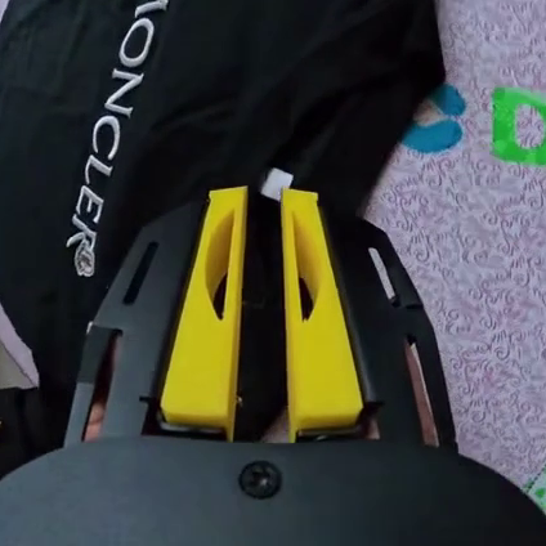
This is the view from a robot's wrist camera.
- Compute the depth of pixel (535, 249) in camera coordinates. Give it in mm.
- Roughly 162 mm
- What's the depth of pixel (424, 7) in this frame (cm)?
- Roughly 15.8 cm
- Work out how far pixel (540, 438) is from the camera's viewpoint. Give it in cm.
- Roughly 17.0 cm
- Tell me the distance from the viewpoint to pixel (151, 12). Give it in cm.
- Roughly 25.0 cm
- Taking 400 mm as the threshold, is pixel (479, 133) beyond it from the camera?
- No
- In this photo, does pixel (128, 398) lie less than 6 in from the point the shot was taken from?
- Yes
